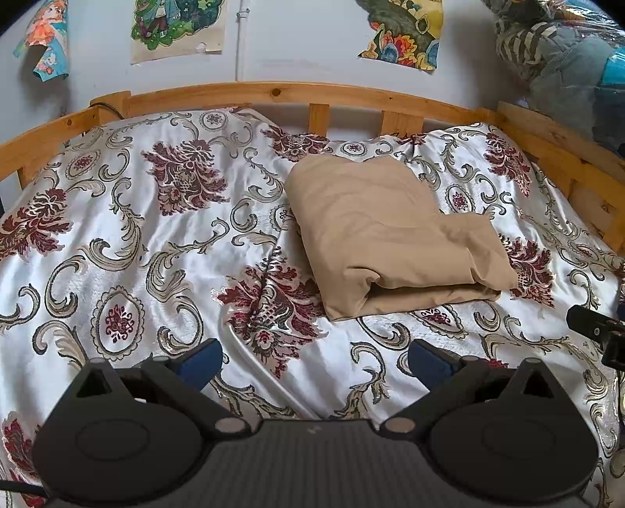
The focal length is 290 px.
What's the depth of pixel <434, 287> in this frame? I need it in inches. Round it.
12
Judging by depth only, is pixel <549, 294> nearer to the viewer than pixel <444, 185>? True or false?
true
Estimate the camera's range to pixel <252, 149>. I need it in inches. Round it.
22
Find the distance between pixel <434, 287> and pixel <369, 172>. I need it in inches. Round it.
7
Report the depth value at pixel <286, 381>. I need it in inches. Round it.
9
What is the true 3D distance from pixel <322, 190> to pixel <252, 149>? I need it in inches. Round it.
12
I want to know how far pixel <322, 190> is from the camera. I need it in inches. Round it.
13
